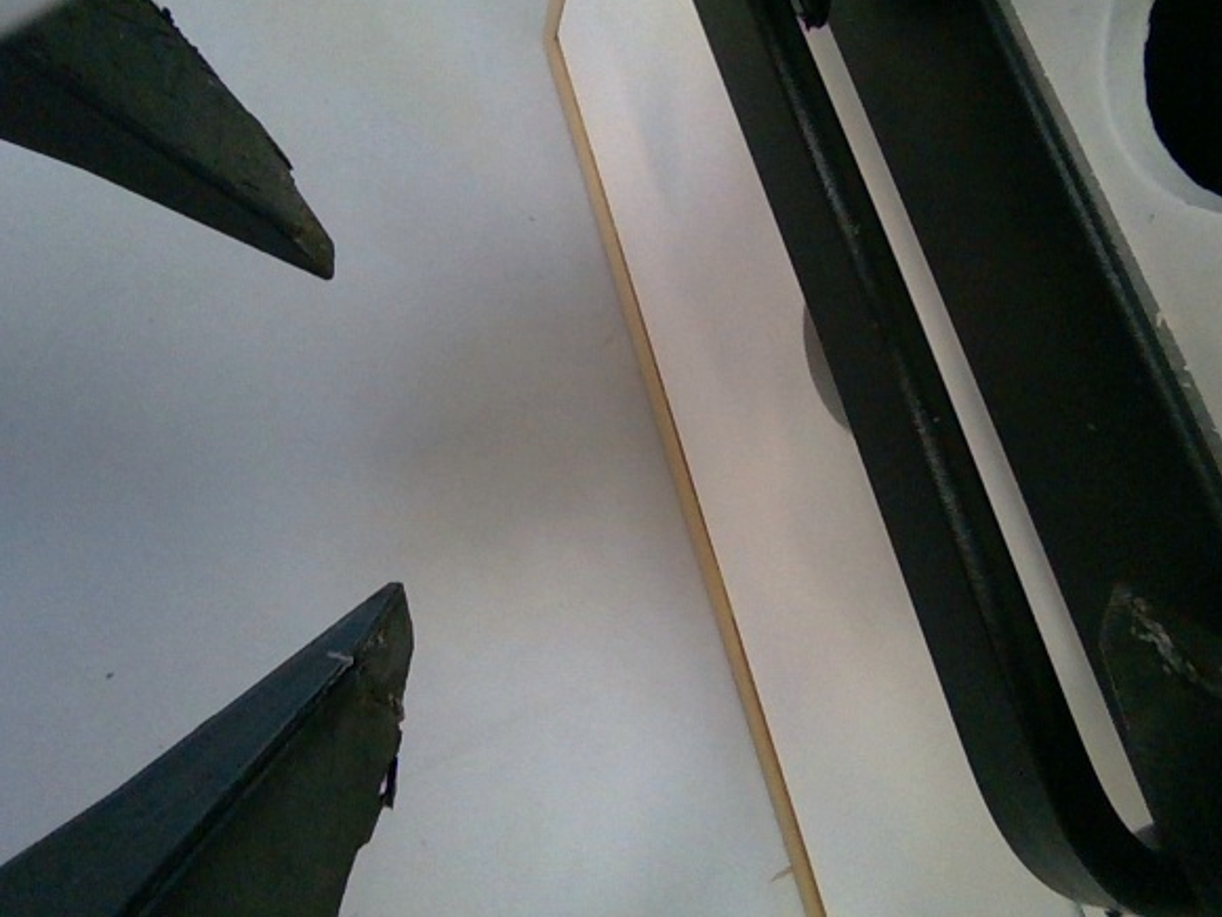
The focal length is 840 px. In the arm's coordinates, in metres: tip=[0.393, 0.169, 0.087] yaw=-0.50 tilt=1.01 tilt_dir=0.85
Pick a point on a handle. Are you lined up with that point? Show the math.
Handle: pixel (928, 434)
Going straight down, the gripper lands at: (515, 721)
Gap right in the image: about 0.014 m
Gap up in the image: about 0.017 m
Image right, in the arm's axes = (cos(yaw), sin(yaw)) = (cos(-0.50), sin(-0.50)) = (0.878, -0.479)
Image up, in the arm's axes = (-sin(yaw), cos(yaw)) = (0.479, 0.878)
Move = gap right * image right + gap up * image up = 0.014 * (0.878, -0.479) + 0.017 * (0.479, 0.878) = (0.020, 0.008) m
Goal = tip + move = (0.393, 0.169) + (0.020, 0.008) = (0.413, 0.177) m
Distance to move = sqrt(0.020^2 + 0.008^2) = 0.022 m
Lined up (within 0.02 m)? 0.022 >= 0.02, so no
